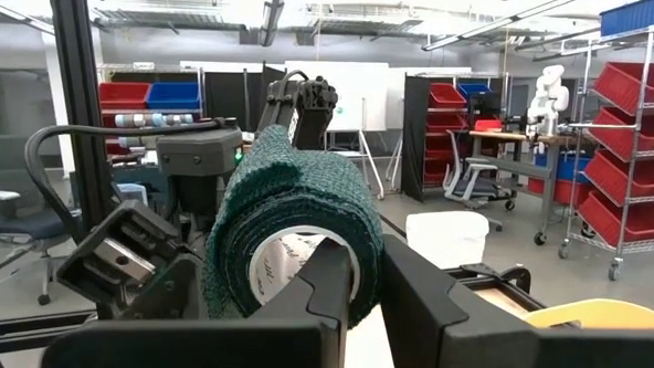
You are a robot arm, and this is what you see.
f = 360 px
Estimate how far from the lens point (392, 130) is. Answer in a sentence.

The range from the camera to point (392, 130) is 514.4 centimeters.

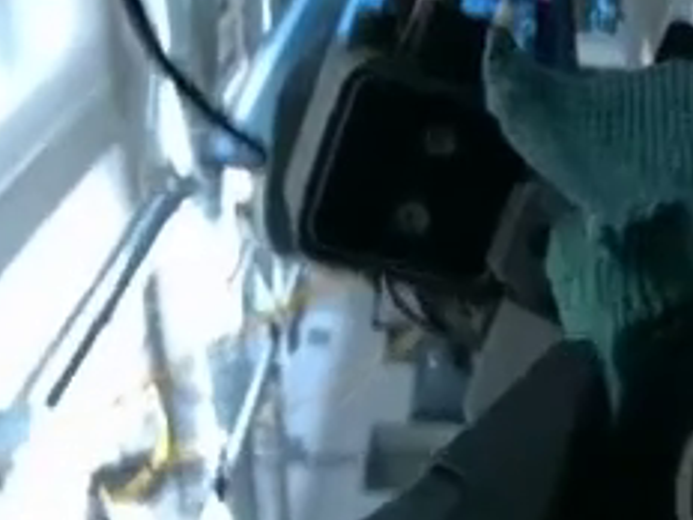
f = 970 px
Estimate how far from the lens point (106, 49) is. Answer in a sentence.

The range from the camera to point (106, 49) is 463.8 centimeters.

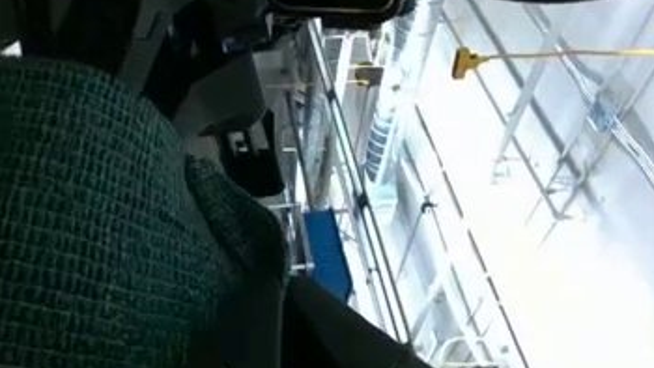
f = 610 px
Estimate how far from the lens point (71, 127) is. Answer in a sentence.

The range from the camera to point (71, 127) is 9.5 centimeters.

